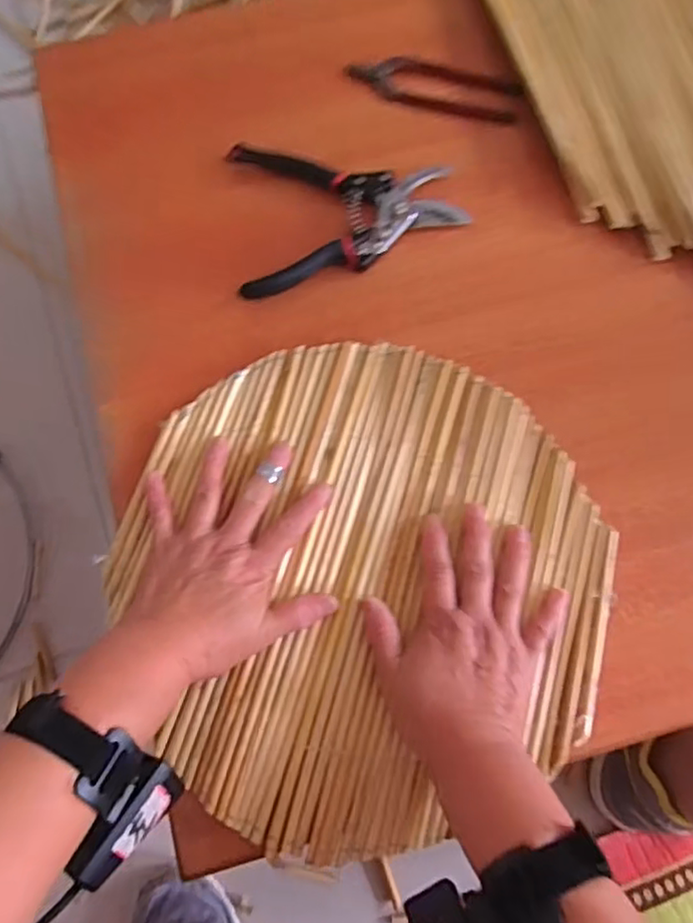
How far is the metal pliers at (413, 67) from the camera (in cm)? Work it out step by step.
Opposite edges: (348, 65), (519, 100)
Real span parallel to the image plane ≈ 15.5 cm
Span in the image = √((519 − 348)² + (100 − 65)²) = 175 px
Focal length ≈ 630 px
Distance = focal length × real span ÷ span in the image = 630 × 15.5 ÷ 175 = 55.8 cm
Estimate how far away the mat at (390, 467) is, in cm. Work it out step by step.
Opposite edges: (380, 345), (380, 859)
Real span parallel to the image plane ≈ 36.2 cm
Span in the image = 859 − 345 = 514 px
Distance = focal length × real span ÷ span in the image = 630 × 36.2 ÷ 514 = 44.4 cm
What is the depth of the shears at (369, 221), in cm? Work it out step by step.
Opposite edges: (226, 157), (469, 222)
Real span parallel to the image plane ≈ 20.8 cm
Span in the image = √((469 − 226)² + (222 − 157)²) = 252 px
Distance = focal length × real span ÷ span in the image = 630 × 20.8 ÷ 252 = 52.0 cm
